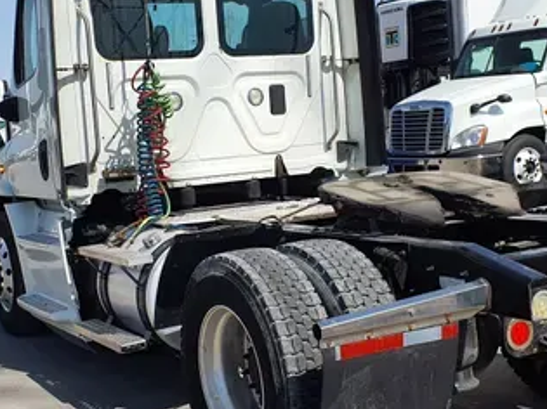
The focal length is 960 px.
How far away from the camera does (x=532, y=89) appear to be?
13759 millimetres

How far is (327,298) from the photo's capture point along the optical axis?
3.86m

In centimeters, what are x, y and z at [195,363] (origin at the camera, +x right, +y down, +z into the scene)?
(-36, 73, 443)

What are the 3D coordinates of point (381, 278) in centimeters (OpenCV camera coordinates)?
(45, 30, 402)

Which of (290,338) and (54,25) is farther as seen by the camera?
(54,25)

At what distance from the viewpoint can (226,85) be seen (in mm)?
6303

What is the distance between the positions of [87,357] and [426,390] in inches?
143

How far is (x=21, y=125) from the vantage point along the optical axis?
22.6 ft

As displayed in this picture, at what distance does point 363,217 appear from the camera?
4956mm

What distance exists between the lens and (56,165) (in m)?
5.86

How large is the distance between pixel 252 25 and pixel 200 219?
156 cm

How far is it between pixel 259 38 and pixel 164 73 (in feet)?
2.41

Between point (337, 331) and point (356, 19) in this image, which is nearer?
point (337, 331)

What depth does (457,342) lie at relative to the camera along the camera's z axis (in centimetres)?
374

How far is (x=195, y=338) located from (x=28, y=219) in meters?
2.81

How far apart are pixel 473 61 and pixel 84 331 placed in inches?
420

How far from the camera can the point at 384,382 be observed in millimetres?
3607

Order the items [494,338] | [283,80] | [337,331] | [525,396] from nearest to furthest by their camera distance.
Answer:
[337,331] → [494,338] → [525,396] → [283,80]

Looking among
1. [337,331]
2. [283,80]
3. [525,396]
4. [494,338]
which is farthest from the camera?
[283,80]

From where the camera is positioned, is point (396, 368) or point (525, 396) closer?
point (396, 368)

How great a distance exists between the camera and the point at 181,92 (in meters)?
6.16

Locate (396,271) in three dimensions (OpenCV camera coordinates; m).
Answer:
(0.55, 0.30, 4.32)

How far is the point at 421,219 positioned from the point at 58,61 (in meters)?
2.49
